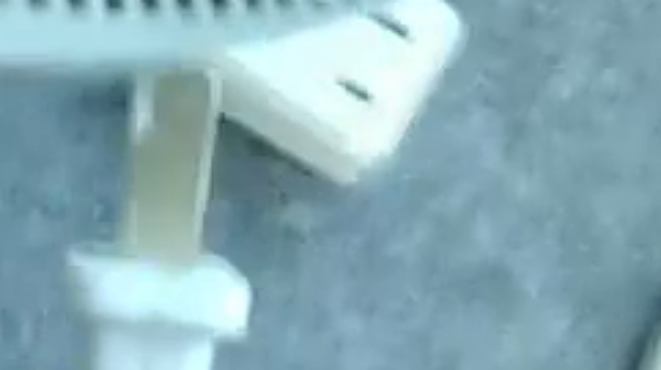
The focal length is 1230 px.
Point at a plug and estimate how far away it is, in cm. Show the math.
Location: (335, 91)
Opposite edges: (250, 128), (444, 67)
Apparent size = sqrt((444 - 250)^2 + (128 - 67)^2) = 203 px
Physical size ≈ 3.1 cm
Depth = focal length * physical size / apparent size = 1230 * 3.1 / 203 = 18.8 cm
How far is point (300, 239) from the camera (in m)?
0.202
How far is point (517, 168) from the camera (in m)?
0.207
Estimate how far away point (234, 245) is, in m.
0.201
